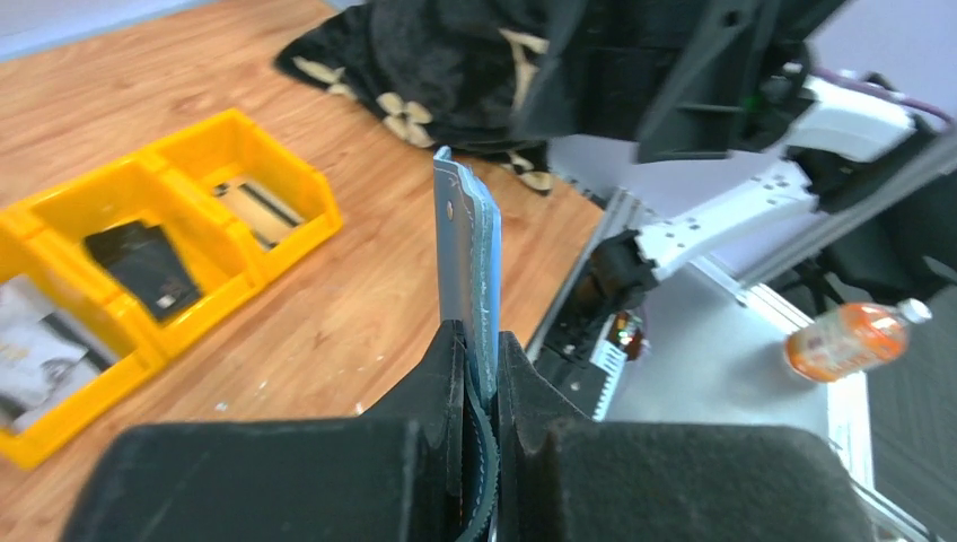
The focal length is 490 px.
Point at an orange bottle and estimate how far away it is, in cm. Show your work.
Location: (858, 339)
Edge pixels: (846, 304), (870, 368)
Size in pixels = √((870 − 846)² + (368 − 304)²) = 68 px
Actual size ≈ 10.9 cm
Distance = focal length × actual size / size in pixels = 490 × 10.9 / 68 = 78.5 cm
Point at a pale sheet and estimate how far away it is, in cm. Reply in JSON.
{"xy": [35, 361], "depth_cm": 42.0}
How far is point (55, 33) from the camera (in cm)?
61.3
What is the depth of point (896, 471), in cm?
209.1
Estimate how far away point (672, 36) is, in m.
0.256
